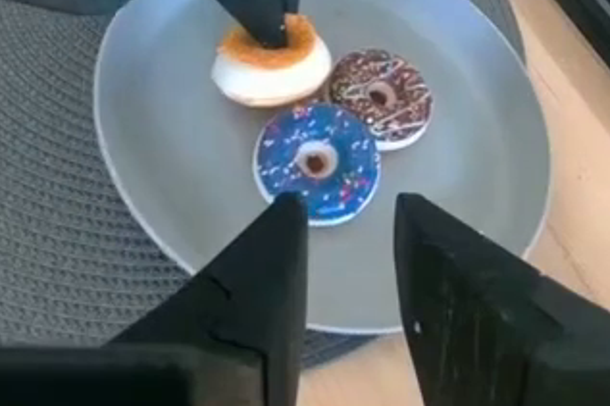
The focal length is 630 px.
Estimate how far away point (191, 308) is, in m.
0.067
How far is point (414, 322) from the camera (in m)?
0.093
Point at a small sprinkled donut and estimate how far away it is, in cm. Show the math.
Position in the image: (316, 152)
Opposite edges: (262, 131), (373, 192)
Size in pixels = √((373 - 262)² + (192 - 131)²) = 127 px
Actual size ≈ 4.9 cm
Depth = focal length · actual size / size in pixels = 630 · 4.9 / 127 = 24.3 cm
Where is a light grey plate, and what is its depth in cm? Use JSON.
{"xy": [176, 133], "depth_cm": 25.6}
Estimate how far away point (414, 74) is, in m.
0.275
